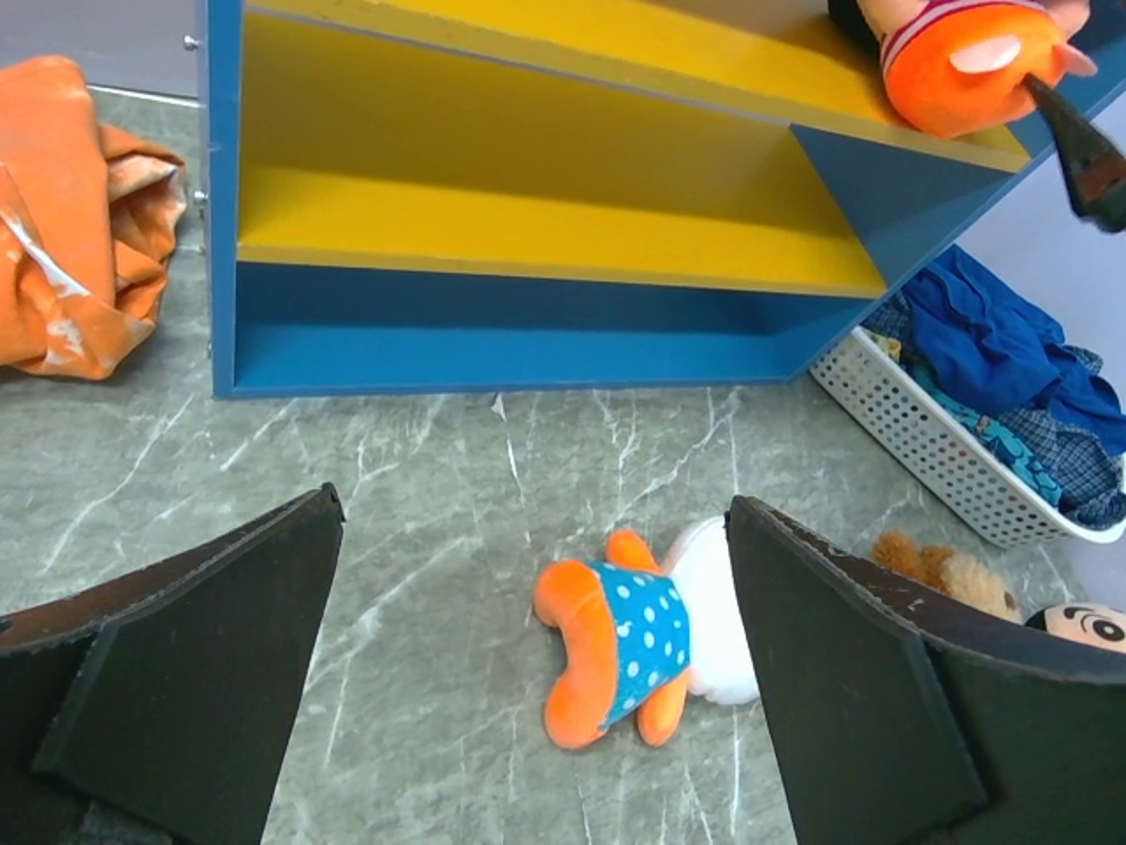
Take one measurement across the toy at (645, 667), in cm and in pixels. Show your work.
Actual size ~ 13.2 cm
Edges: (627, 530), (656, 744)
Size in pixels = sqrt((656 - 627)**2 + (744 - 530)**2) = 216 px
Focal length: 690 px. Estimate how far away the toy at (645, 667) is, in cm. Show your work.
Distance from the camera = focal length * actual size / size in pixels = 690 * 13.2 / 216 = 42.2 cm
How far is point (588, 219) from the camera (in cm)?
45.4
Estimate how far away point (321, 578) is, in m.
0.14
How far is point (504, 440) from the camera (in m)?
0.51
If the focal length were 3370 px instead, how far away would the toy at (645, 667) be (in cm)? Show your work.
Distance from the camera = focal length * actual size / size in pixels = 3370 * 13.2 / 216 = 205.9 cm
